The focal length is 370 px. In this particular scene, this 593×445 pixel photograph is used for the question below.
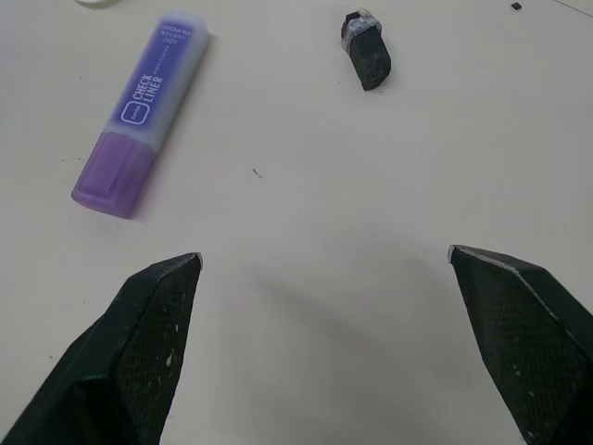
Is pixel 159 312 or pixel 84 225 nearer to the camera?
pixel 159 312

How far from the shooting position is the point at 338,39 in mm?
205

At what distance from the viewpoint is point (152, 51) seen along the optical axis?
18.0 cm

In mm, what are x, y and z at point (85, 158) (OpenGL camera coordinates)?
(-106, 33, -188)

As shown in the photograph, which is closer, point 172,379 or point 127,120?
point 172,379

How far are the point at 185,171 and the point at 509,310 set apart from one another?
0.507 feet

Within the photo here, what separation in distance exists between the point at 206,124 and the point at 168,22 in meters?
0.054

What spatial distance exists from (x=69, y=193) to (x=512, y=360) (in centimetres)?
19.4

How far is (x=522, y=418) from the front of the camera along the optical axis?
0.232 feet

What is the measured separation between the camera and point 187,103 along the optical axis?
0.649 feet

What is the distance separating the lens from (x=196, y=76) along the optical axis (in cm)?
20.2

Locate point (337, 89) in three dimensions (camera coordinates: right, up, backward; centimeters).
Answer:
(2.5, 7.1, -19.6)

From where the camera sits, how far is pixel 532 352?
0.222 feet

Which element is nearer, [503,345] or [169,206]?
[503,345]

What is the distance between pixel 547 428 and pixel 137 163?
0.168m

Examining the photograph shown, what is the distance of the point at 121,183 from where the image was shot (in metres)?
0.164

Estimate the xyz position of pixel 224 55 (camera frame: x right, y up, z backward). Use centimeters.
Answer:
(-3.8, 9.5, -20.6)

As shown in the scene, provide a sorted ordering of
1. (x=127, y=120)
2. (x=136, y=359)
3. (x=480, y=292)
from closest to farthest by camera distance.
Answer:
(x=136, y=359)
(x=480, y=292)
(x=127, y=120)

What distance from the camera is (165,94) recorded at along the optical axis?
0.574 feet

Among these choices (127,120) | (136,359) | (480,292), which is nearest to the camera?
(136,359)

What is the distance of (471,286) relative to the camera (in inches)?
3.62
